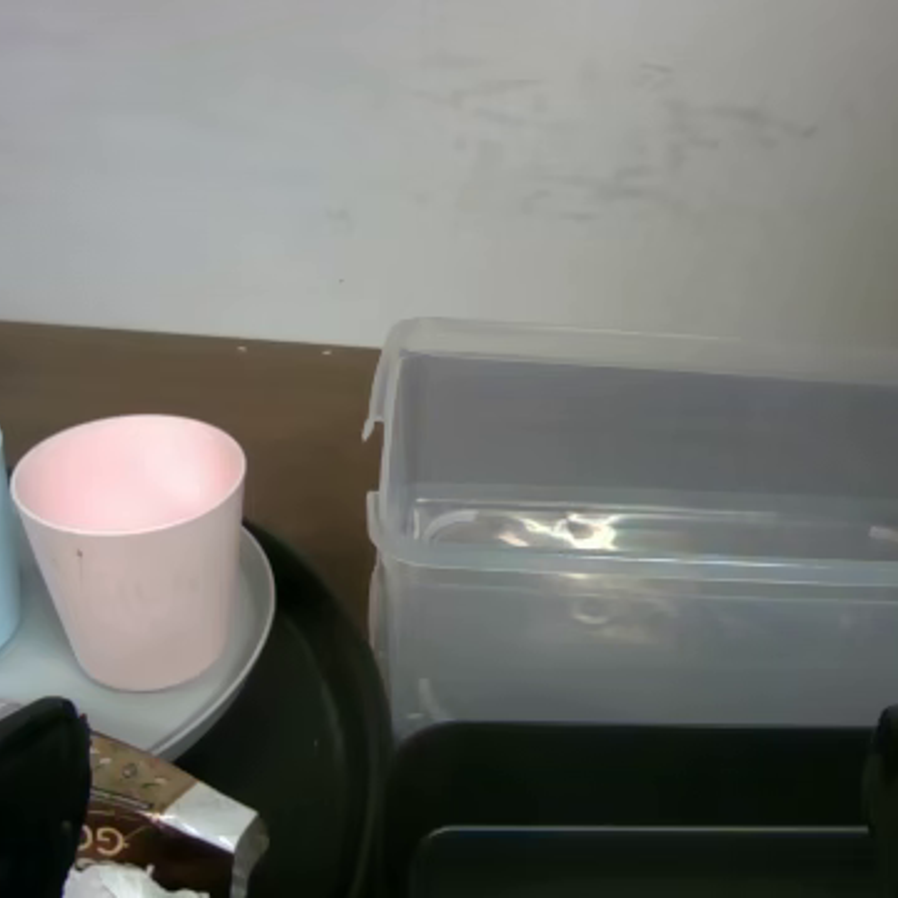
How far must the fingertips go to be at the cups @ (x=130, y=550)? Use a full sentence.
From the fingertips, the distance to the cups @ (x=130, y=550) comes to 7.2 inches.

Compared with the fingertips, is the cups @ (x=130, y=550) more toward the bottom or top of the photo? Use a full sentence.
The cups @ (x=130, y=550) is nearer the top of the photo than the fingertips.

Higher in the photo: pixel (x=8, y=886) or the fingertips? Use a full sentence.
In the photo, the fingertips appear higher than pixel (x=8, y=886).

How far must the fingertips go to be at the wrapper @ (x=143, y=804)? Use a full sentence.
From the fingertips, the distance to the wrapper @ (x=143, y=804) comes to 6.1 inches.

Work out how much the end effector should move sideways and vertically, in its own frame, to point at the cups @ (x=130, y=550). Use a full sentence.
It's 4.1 inches to the left and 2.3 inches down in the gripper's frame.

